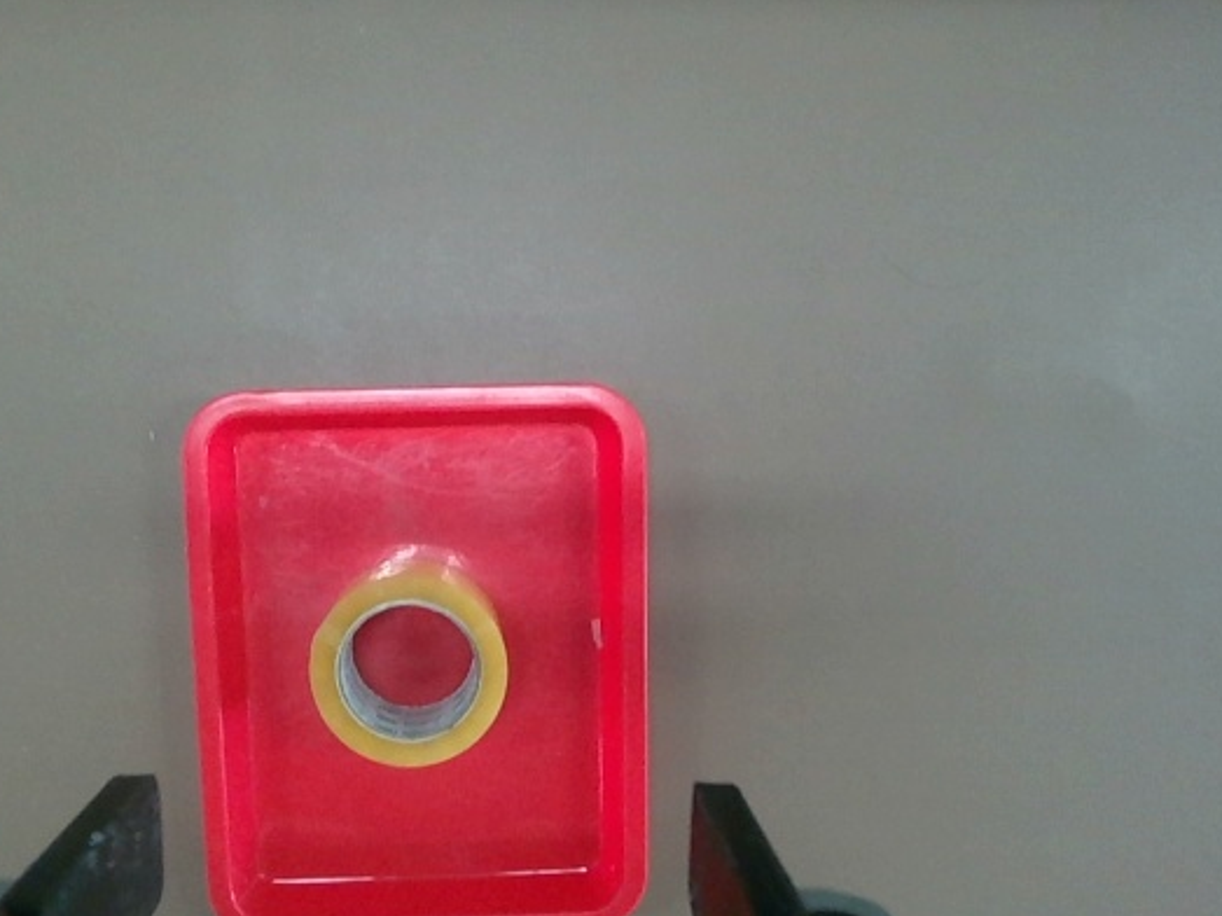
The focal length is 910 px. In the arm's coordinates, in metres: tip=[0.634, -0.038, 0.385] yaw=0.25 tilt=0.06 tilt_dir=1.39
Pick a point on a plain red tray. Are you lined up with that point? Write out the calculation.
Plain red tray: at (517, 835)
Where the gripper would land: (454, 534)
Gap right in the picture ≈ 0.037 m
Gap up in the picture ≈ -0.193 m
Picture right, in the arm's axes = (cos(yaw), sin(yaw)) = (cos(0.25), sin(0.25)) = (0.969, 0.247)
Picture up, in the arm's axes = (-sin(yaw), cos(yaw)) = (-0.247, 0.969)
Move = gap right × picture right + gap up × picture up = 0.037 × (0.969, 0.247) + (-0.193) × (-0.247, 0.969) = (0.084, -0.178) m
Goal = tip + move = (0.634, -0.038) + (0.084, -0.178) = (0.718, -0.216) m
Distance to move = √(0.084² + (-0.178)²) = 0.197 m
Lined up (within 0.02 m)? 0.197 ≥ 0.02, so no
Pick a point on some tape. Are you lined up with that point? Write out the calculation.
Tape: at (398, 734)
Where the gripper would land: (454, 534)
Gap right in the picture ≈ -0.034 m
Gap up in the picture ≈ -0.111 m
Picture right, in the arm's axes = (cos(yaw), sin(yaw)) = (cos(0.25), sin(0.25)) = (0.969, 0.247)
Picture up, in the arm's axes = (-sin(yaw), cos(yaw)) = (-0.247, 0.969)
Move = gap right × picture right + gap up × picture up = -0.034 × (0.969, 0.247) + (-0.111) × (-0.247, 0.969) = (-0.006, -0.116) m
Goal = tip + move = (0.634, -0.038) + (-0.006, -0.116) = (0.628, -0.154) m
Distance to move = √((-0.006)² + (-0.116)²) = 0.116 m
Lined up (within 0.02 m)? 0.116 ≥ 0.02, so no
